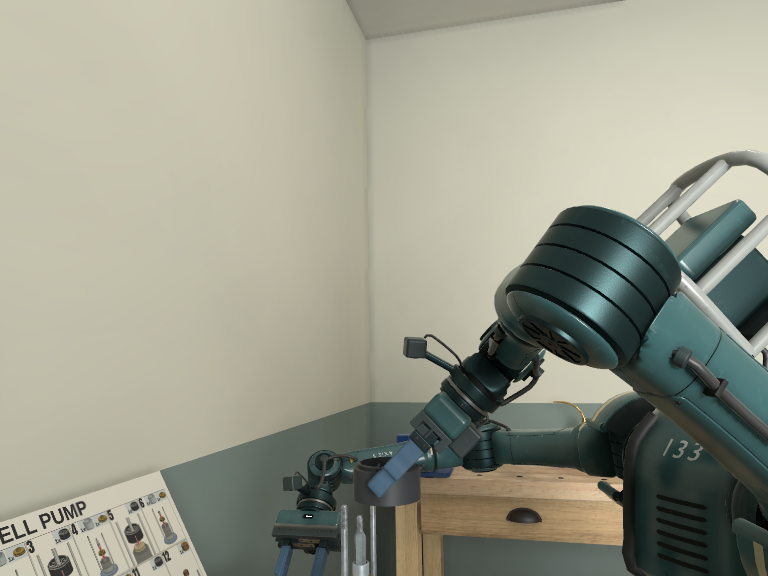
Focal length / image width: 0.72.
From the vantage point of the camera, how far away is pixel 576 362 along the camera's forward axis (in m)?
0.357

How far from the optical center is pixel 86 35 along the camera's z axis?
34.92 inches

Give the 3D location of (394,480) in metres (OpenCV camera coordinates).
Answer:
(0.012, 0.212, 0.619)

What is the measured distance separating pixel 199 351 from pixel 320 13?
1394 mm

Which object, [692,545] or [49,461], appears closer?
[692,545]

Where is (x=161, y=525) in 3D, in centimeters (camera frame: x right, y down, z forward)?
(-34.5, 36.8, 87.3)

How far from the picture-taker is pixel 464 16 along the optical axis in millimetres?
2438

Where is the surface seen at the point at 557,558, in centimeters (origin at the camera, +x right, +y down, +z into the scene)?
(66.9, 104.2, 216.9)

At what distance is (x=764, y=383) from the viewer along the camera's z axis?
344mm

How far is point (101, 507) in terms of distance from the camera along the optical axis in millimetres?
792

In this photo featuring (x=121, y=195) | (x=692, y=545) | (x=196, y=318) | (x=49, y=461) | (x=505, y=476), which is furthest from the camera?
(x=505, y=476)

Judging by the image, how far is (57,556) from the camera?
69.2 cm

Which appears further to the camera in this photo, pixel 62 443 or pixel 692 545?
pixel 62 443

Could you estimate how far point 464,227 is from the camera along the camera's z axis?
2.399 m

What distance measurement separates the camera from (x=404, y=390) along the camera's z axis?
7.818 ft

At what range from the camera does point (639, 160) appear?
7.411 feet

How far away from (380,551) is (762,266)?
2.090m

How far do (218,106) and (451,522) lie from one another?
135.3 centimetres

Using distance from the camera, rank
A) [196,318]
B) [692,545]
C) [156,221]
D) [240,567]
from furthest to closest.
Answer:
[240,567] > [196,318] > [156,221] > [692,545]

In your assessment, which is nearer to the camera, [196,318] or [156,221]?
[156,221]

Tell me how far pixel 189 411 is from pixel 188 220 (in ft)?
1.254

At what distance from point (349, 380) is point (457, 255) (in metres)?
0.707

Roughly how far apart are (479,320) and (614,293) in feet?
6.707
